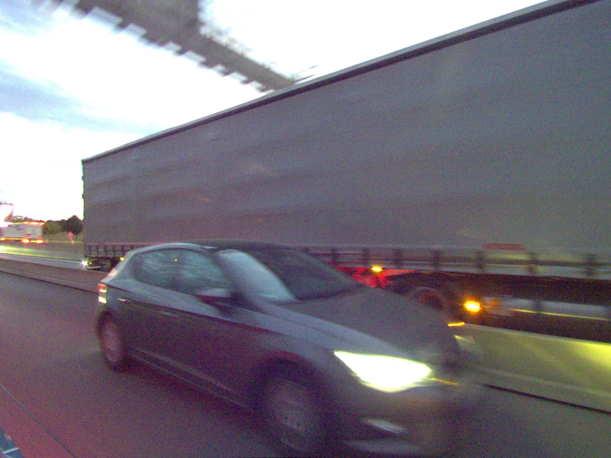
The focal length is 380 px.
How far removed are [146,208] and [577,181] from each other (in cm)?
884

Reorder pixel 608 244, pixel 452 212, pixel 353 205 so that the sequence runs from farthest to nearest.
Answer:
pixel 353 205
pixel 452 212
pixel 608 244

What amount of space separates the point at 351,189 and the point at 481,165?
1.83 metres

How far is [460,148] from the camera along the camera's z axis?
16.2 feet

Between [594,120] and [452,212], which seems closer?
[594,120]

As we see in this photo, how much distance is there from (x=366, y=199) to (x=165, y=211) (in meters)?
5.44

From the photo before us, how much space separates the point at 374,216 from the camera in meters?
5.69

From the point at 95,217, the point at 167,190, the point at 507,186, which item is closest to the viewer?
the point at 507,186

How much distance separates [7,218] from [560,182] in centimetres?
4800

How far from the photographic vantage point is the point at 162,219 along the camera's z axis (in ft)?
29.9

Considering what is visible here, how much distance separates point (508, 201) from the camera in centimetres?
468

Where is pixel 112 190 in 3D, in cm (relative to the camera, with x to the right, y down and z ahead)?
(-562, -109, 1073)

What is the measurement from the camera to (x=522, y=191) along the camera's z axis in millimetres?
4572

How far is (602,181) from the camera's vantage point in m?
4.14

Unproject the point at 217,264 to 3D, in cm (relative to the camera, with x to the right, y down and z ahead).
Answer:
(-125, 49, 528)

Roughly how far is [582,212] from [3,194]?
47989 millimetres

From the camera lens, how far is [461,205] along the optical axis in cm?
496

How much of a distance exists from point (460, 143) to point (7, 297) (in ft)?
34.4

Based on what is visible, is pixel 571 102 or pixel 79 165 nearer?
pixel 571 102

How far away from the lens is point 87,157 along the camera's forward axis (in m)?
11.7

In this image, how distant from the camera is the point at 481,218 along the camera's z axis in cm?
501

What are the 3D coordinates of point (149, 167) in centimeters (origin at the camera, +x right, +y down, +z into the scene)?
(-399, -152, 947)

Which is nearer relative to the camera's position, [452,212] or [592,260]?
[592,260]
